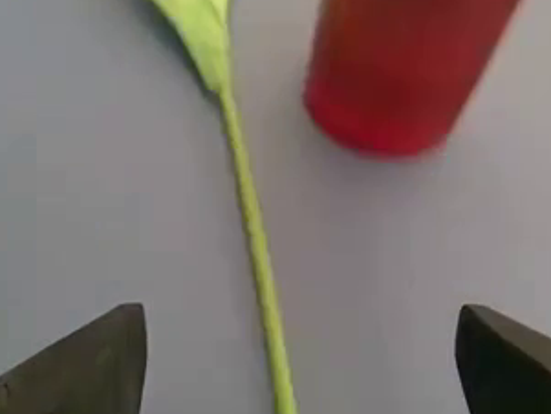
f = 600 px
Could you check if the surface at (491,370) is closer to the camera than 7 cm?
Nope.
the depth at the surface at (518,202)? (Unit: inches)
7.5 in.
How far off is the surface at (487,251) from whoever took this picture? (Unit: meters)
0.179 m.
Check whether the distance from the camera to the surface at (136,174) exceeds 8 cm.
Yep.
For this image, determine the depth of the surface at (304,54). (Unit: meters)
0.216 m.
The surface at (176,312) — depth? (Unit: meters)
0.159 m.
